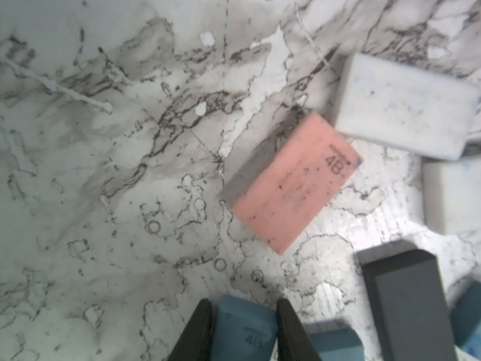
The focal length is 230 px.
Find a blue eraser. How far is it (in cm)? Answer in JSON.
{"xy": [247, 323], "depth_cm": 7.6}
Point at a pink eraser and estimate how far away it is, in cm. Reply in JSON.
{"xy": [315, 161], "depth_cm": 7.5}
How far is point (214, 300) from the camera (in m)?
0.086
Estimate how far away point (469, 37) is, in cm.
7.4
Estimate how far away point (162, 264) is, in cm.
8.5
